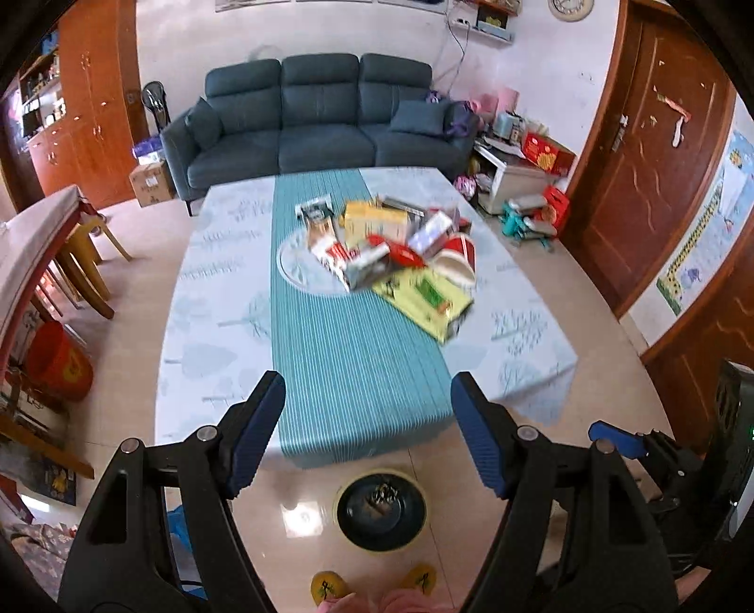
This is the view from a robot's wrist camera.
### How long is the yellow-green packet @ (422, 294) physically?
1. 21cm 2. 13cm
2

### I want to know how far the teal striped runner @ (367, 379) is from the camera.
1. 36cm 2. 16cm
1

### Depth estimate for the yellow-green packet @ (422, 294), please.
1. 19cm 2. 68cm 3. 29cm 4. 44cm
4

